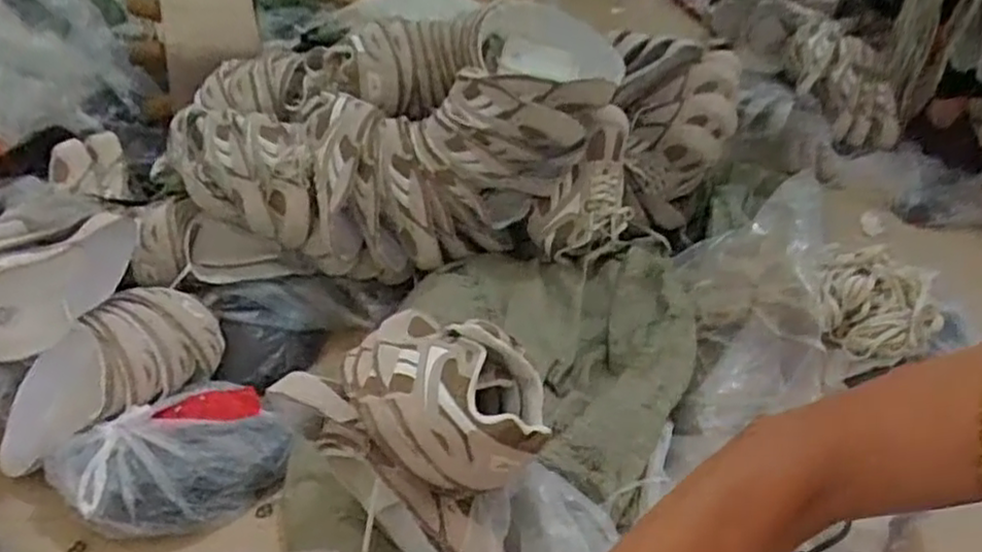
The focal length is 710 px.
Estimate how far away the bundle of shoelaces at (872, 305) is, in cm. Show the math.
Endpoints: (819, 317), (944, 317)
Actual size ≈ 16.0 cm
Size in the image = 944 − 819 = 125 px
Depth = focal length × actual size ÷ size in the image = 710 × 16.0 ÷ 125 = 90.9 cm
